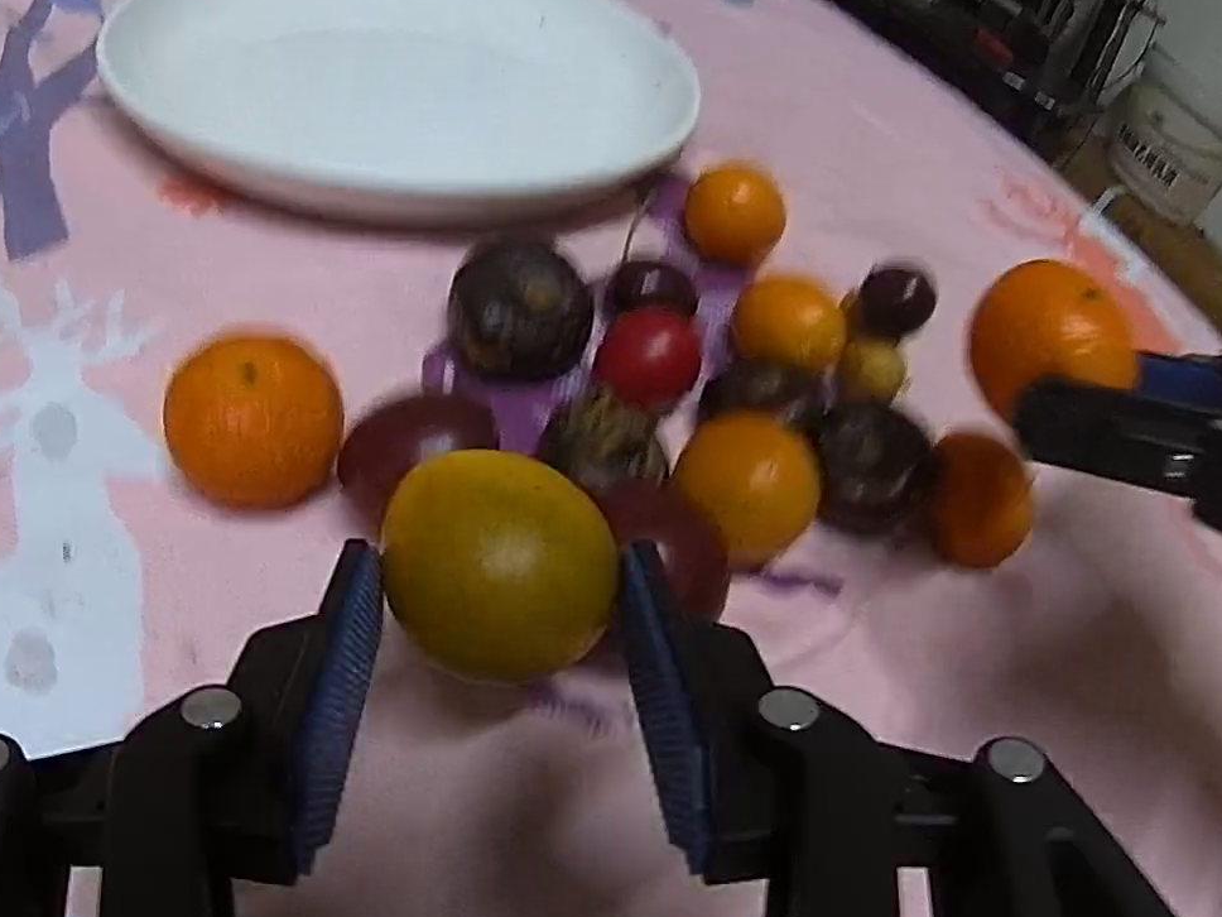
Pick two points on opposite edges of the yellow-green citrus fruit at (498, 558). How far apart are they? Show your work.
Physical span ≈ 3.6 cm
Edges: (480, 679), (514, 454)
Apparent span = √((514 − 480)² + (679 − 454)²) = 228 px
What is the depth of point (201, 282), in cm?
22.6
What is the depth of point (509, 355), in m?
0.22
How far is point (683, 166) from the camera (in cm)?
32.0
